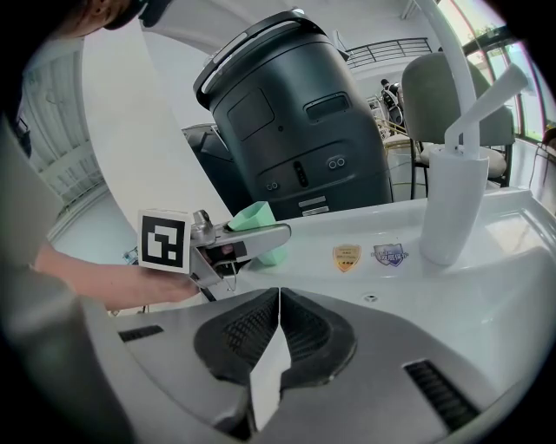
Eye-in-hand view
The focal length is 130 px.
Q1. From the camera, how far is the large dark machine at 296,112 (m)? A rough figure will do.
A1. The camera is 0.30 m from the large dark machine at 296,112.

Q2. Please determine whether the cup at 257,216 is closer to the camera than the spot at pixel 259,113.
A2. yep

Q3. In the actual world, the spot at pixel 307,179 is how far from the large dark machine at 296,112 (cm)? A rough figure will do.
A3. Just about 20 cm.

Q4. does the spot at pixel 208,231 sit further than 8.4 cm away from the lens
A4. yep

